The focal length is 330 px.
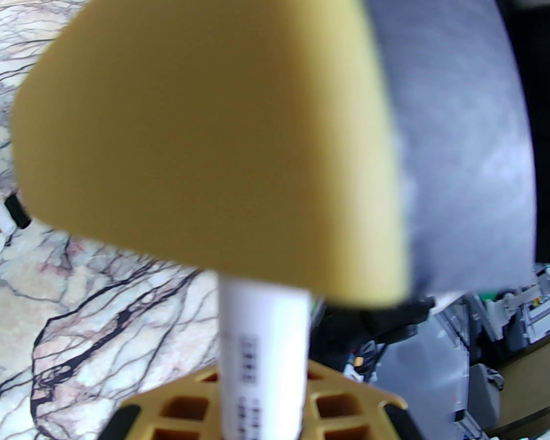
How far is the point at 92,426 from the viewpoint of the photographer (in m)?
0.186

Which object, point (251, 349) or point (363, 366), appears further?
point (363, 366)

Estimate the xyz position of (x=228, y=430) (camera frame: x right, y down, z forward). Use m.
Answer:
(-0.008, 0.039, 0.051)

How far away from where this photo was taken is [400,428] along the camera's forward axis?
0.170 feet

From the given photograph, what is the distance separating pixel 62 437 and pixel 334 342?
0.342 meters

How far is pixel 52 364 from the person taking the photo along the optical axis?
0.631ft

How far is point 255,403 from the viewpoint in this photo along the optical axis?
4.7 centimetres

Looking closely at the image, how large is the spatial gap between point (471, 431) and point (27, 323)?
900 mm

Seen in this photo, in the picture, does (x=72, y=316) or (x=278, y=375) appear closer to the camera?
(x=278, y=375)

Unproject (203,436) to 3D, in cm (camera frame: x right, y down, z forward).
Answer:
(-1.4, 4.4, 5.4)

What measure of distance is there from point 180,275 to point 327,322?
205mm

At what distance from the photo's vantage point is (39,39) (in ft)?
1.068

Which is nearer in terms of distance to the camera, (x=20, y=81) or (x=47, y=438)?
(x=47, y=438)

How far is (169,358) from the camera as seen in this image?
270mm

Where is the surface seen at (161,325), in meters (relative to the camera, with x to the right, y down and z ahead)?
(-0.105, 0.099, 0.282)

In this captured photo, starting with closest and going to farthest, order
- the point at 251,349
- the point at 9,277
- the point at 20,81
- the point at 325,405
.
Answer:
the point at 251,349 < the point at 325,405 < the point at 9,277 < the point at 20,81

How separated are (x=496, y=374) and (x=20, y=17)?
3435 millimetres

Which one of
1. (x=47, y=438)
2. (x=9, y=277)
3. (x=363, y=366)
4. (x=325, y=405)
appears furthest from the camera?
(x=363, y=366)

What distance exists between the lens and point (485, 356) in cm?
234.8

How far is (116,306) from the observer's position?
26.2 centimetres

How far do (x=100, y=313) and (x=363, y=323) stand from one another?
1.005 feet

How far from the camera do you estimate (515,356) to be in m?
2.253

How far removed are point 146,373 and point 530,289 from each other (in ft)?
4.461
